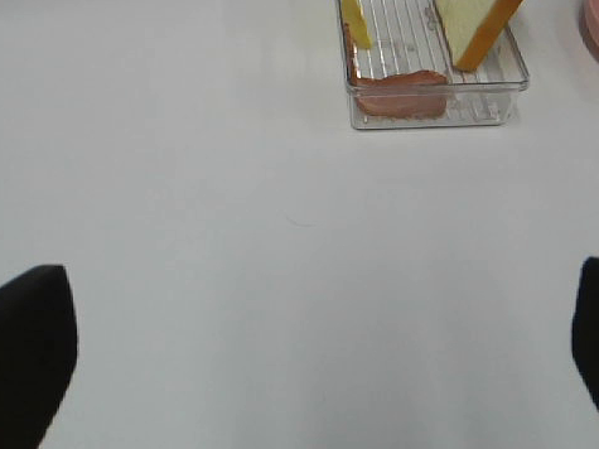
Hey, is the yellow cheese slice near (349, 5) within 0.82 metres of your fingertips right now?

Yes.

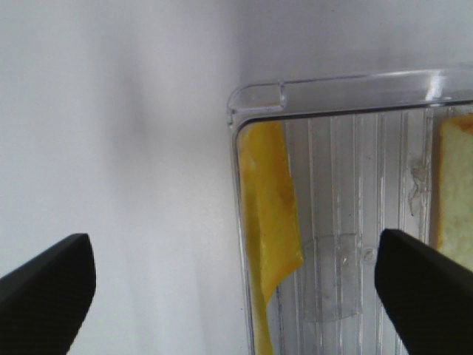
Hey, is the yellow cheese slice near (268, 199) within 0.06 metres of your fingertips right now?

Yes.

